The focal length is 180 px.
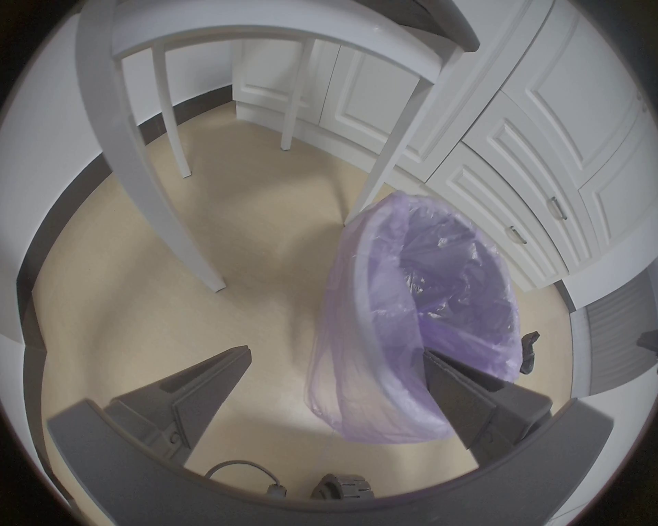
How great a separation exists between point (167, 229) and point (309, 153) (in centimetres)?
55.9

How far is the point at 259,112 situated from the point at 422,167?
63.2 cm

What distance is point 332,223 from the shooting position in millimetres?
444

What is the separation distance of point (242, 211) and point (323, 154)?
37.4 cm

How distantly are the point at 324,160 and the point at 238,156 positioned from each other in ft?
0.933

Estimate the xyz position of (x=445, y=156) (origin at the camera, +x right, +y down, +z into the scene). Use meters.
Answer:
(0.342, -0.315, 0.410)

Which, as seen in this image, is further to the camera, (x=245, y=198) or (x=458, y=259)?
(x=245, y=198)

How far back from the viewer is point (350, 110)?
0.422 metres

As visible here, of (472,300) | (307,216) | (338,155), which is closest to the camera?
(472,300)

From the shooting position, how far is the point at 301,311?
33.3 cm

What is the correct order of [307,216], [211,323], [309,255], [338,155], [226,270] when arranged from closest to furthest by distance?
1. [211,323]
2. [226,270]
3. [309,255]
4. [307,216]
5. [338,155]

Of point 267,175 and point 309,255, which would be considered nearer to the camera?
point 309,255

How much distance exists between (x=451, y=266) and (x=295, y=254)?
0.293m

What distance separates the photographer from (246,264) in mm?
344

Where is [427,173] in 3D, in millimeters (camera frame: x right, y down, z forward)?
(314, -288, 479)

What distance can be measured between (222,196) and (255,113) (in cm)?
44.3

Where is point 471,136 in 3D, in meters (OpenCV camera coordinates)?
(0.380, -0.340, 0.325)

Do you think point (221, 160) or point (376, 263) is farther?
point (221, 160)

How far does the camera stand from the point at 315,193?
1.567ft

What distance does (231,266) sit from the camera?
33.3cm

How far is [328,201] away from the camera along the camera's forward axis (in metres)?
0.477

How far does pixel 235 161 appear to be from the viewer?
1.516ft

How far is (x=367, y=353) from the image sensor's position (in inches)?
3.78
